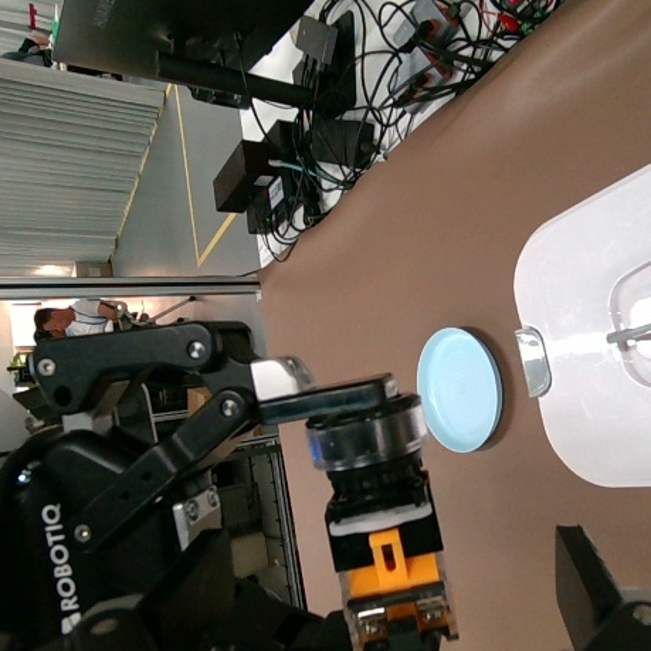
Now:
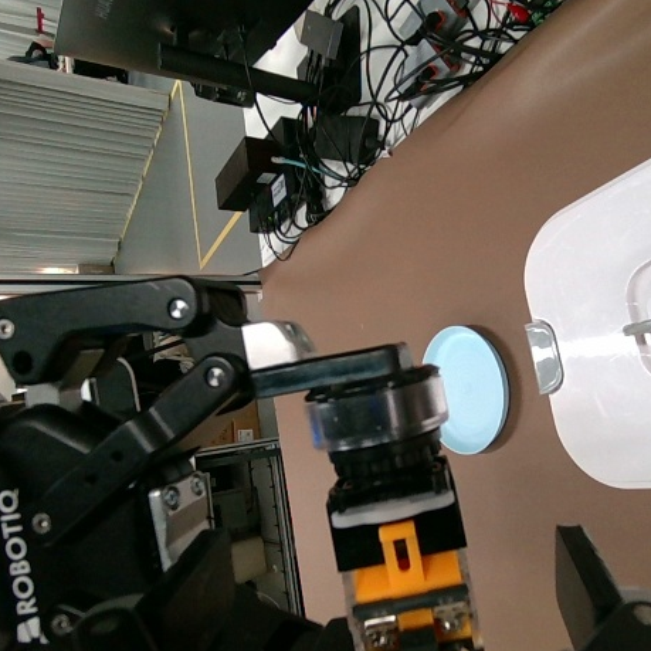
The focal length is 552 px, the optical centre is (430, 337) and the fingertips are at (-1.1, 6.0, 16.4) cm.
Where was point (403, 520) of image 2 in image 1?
[389, 528]
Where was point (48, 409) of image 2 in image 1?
[84, 434]
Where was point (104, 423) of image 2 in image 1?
[132, 446]
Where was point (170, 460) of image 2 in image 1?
[190, 477]
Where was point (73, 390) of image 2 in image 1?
[103, 417]
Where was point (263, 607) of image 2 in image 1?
[271, 603]
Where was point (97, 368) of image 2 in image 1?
[123, 396]
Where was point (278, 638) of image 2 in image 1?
[285, 628]
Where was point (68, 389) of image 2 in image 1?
[100, 416]
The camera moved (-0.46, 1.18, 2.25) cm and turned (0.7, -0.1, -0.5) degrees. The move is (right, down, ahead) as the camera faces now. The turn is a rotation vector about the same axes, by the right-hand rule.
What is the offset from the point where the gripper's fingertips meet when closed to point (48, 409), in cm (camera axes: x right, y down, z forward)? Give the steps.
In image 1: (84, 434)
Lens distortion: small
With the camera's turn undone = (84, 434) rotated by (-0.7, 0.1, 0.5) degrees = (84, 438)
Shift in x = 84 - 48 = 36 px
Pixels from centre = 84 - 430 = -346 px
Depth = (focal length * move right - pixels from centre * move ahead) / shift = (552 * (-0.46) - (-346) * 2.25) / 36 = (-253.92 - (-778.5)) / 36 = 524.58 / 36 = 14.6 cm
Right of the camera = (x - centre x) * depth / focal length = (48 - 430) * 14.6 / 552 = -10.1 cm
Down from the camera = (y - centre y) * depth / focal length = (409 - 337) * 14.6 / 552 = 1.9 cm
From the fingertips = (right, down, depth) - fingertips = (-10.1, 1.9, 14.6) - (-1.1, 6.0, 16.4) = (-9.0, -4.1, -1.8) cm
Between the fingers? no
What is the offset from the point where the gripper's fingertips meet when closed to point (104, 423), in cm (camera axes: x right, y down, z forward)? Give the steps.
In image 1: (132, 446)
Lens distortion: small
With the camera's turn undone = (132, 446) rotated by (-0.7, 0.1, 0.5) degrees = (132, 450)
Shift in x = 132 - 104 = 28 px
Pixels from centre = 132 - 430 = -298 px
Depth = (focal length * move right - pixels from centre * move ahead) / shift = (552 * (-0.46) - (-298) * 2.25) / 28 = (-253.92 - (-670.5)) / 28 = 416.58 / 28 = 14.9 cm
Right of the camera = (x - centre x) * depth / focal length = (104 - 430) * 14.9 / 552 = -8.8 cm
Down from the camera = (y - centre y) * depth / focal length = (423 - 337) * 14.9 / 552 = 2.3 cm
From the fingertips = (right, down, depth) - fingertips = (-8.8, 2.3, 14.9) - (-1.1, 6.0, 16.4) = (-7.7, -3.7, -1.5) cm
Between the fingers? no
